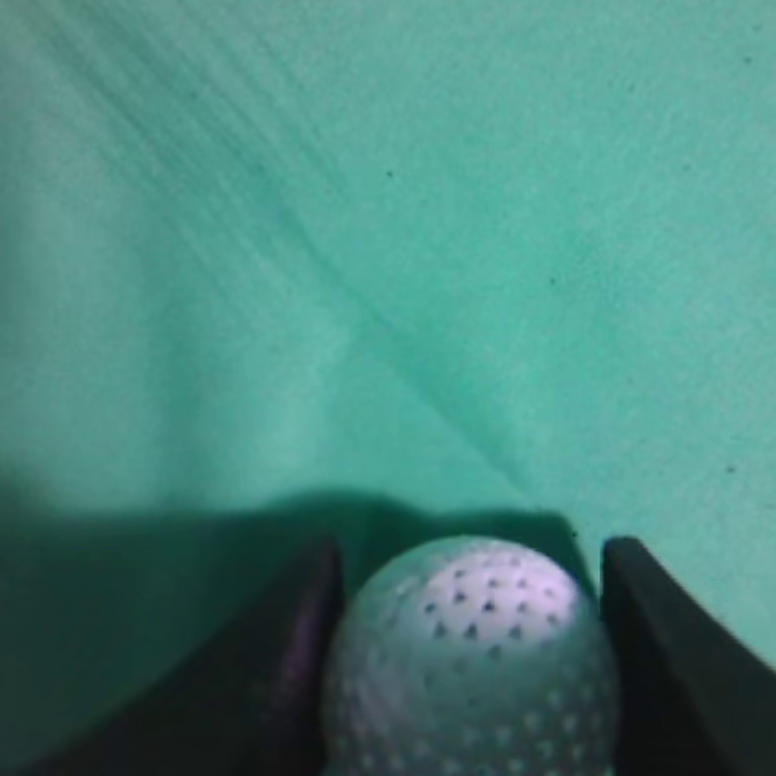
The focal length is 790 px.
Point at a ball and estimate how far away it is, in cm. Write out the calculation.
Pixel: (471, 666)
Opposite edges: (328, 656), (613, 656)
Size in pixels = 613 - 328 = 285 px
Real size ≈ 3.6 cm
Distance from the camera = focal length · real size / size in pixels = 790 · 3.6 / 285 = 10.0 cm
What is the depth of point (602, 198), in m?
0.146
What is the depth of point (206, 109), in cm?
15.0
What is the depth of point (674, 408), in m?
0.143
